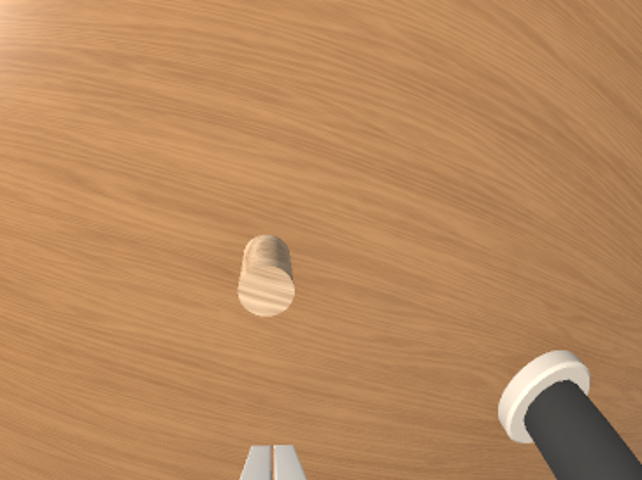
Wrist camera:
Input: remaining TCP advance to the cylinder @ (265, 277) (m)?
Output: The approach-axis offset between the TCP and the cylinder @ (265, 277) is 0.101 m.
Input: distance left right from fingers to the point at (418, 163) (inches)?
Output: Seen from the wrist camera, the point at (418, 163) is offset from the fingertips by 3.4 in to the right.
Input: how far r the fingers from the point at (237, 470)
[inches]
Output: Right now, the point at (237, 470) is 9.6 in from the gripper tips.
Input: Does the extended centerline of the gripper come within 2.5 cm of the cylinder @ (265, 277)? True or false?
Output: True.
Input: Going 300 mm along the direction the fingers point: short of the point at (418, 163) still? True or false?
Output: False.
